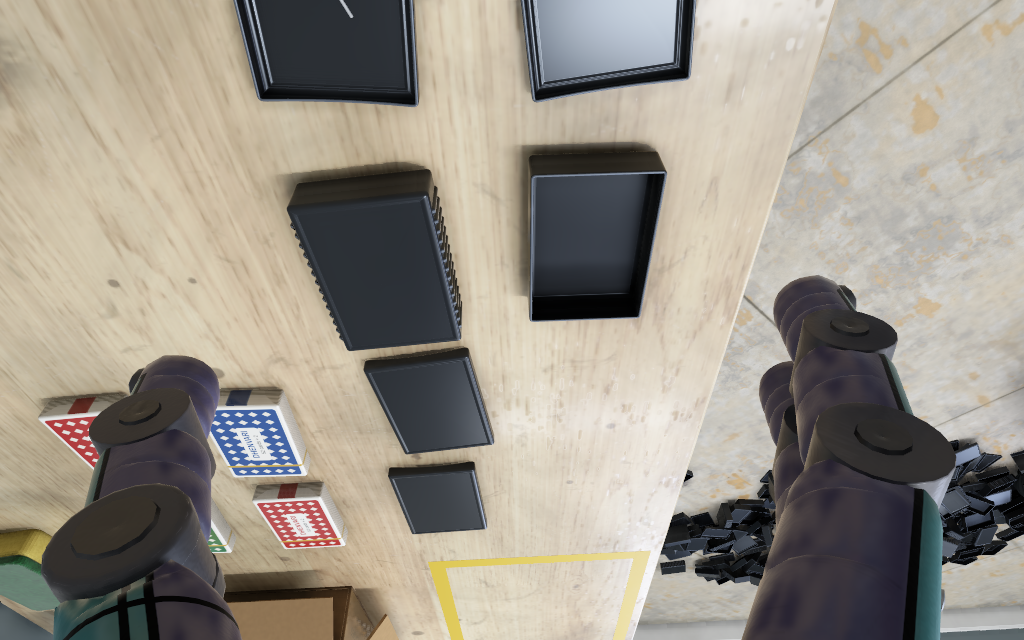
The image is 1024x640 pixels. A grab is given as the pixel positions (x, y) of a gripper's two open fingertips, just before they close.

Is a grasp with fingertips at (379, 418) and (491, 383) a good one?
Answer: Yes

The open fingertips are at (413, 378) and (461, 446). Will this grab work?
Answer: No

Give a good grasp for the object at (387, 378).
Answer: [[372, 409], [497, 393]]

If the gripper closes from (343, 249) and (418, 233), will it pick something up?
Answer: No

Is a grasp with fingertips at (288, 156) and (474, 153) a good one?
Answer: No

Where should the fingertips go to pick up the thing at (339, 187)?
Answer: [[305, 268], [467, 252]]

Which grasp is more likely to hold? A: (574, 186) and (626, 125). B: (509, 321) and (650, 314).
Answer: A

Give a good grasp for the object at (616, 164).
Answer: [[507, 238], [667, 233]]

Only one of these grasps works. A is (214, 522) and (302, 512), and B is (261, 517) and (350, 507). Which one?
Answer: B

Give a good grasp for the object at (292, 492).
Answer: [[248, 493], [341, 498]]

